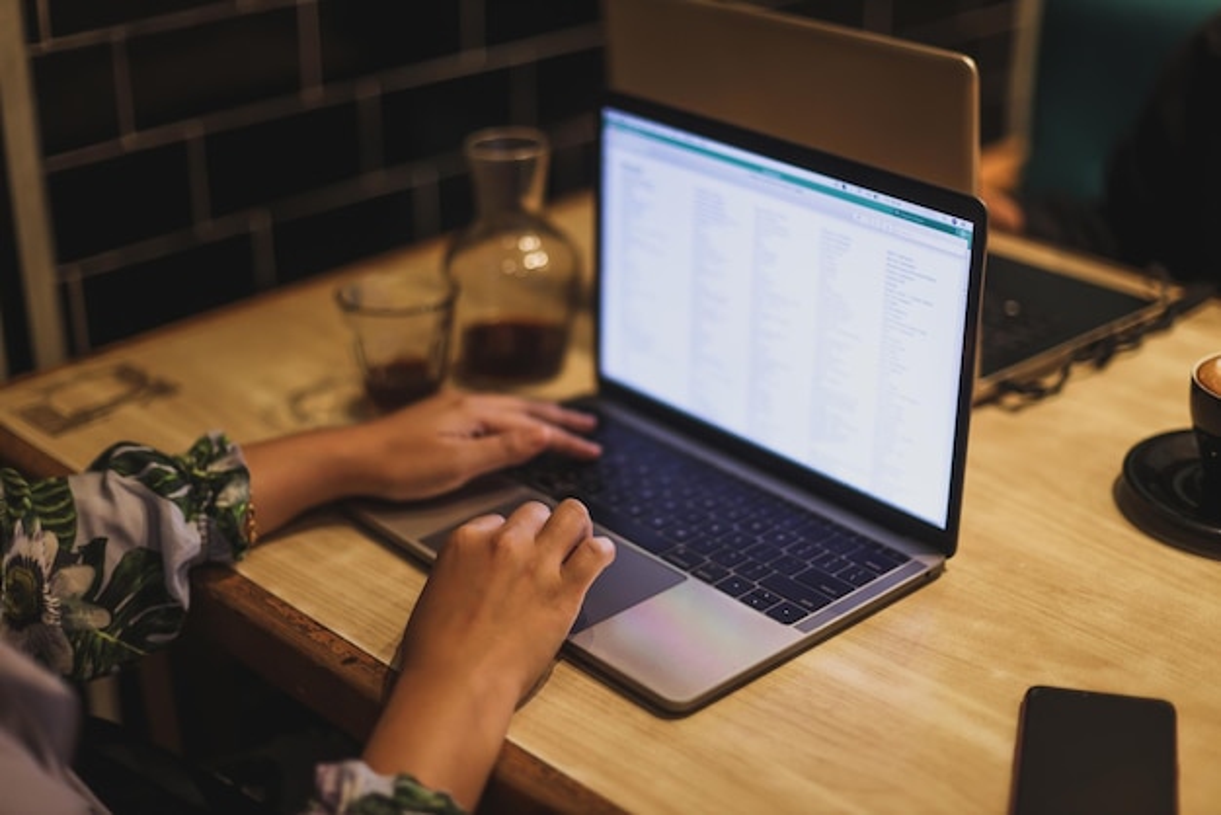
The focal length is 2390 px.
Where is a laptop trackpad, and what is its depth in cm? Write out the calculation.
Location: (609, 583)
Edge pixels: (426, 537), (681, 582)
Apparent size = sqrt((681 - 426)^2 + (582 - 537)^2) = 259 px
True size: about 13.2 cm
Depth = focal length * true size / apparent size = 2390 * 13.2 / 259 = 121.8 cm
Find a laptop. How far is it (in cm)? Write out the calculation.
Location: (751, 404)
Edge pixels: (664, 708), (827, 158)
Apparent size = sqrt((827 - 664)^2 + (708 - 158)^2) = 574 px
True size: about 30.3 cm
Depth = focal length * true size / apparent size = 2390 * 30.3 / 574 = 126.2 cm
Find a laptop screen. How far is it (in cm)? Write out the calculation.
Location: (787, 303)
Edge pixels: (603, 155), (962, 447)
Apparent size = sqrt((962 - 603)^2 + (447 - 155)^2) = 463 px
True size: about 24.7 cm
Depth = focal length * true size / apparent size = 2390 * 24.7 / 463 = 127.5 cm
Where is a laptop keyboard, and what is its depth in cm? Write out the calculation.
Location: (716, 523)
Edge pixels: (545, 457), (865, 585)
Apparent size = sqrt((865 - 545)^2 + (585 - 457)^2) = 345 px
True size: about 18.3 cm
Depth = focal length * true size / apparent size = 2390 * 18.3 / 345 = 126.8 cm
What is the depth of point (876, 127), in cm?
132.3
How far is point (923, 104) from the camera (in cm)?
129.0
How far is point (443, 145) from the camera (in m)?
1.785
